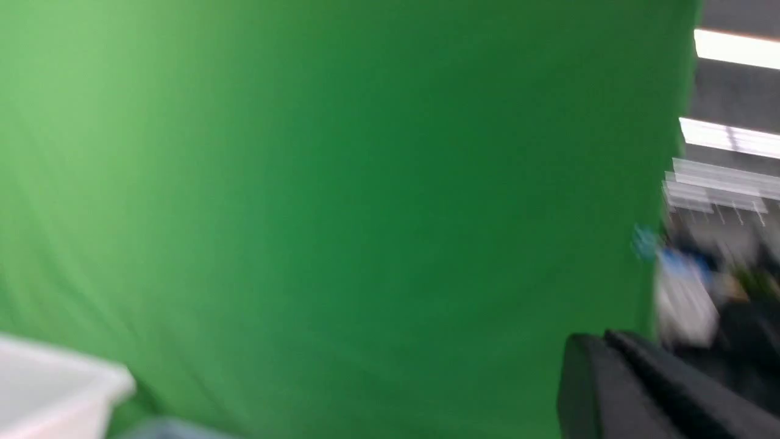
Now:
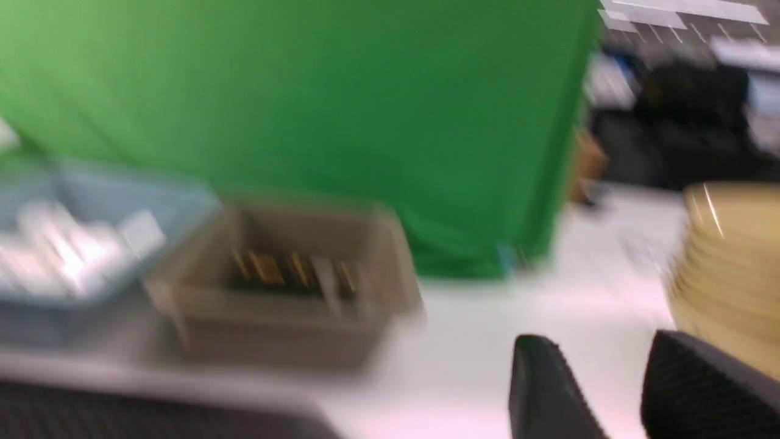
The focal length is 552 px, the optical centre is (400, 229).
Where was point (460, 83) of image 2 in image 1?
[543, 369]
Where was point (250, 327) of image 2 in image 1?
out of view
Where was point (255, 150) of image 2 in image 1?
[350, 410]
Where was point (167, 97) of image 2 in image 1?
[282, 357]
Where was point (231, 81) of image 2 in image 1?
[338, 349]
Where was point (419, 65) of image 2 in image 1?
[505, 351]
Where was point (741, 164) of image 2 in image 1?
out of view
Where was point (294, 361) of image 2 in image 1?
out of view
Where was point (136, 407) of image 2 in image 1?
out of view
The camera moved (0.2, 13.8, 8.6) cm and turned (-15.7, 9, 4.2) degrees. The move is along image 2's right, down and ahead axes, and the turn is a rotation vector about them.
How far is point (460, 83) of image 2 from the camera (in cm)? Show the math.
Match in image 1: (543, 369)
Lens distortion: small
Corrected for the turn = (543, 369) rotated by (15.7, -9, -4.2) degrees = (454, 206)
Disparity in y = 206 - 83 = 123 px
Pixels from centre = 206 - 229 = -23 px
Depth = (focal length * move down - pixels from centre * move ahead) / disparity = (552 * 13.8 - (-23) * 8.6) / 123 = (7617.6 - (-197.8)) / 123 = 7815.4 / 123 = 63.5 cm
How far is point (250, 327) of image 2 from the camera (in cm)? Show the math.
Match in image 1: out of view, so can't triangulate
Depth: about 45.8 cm
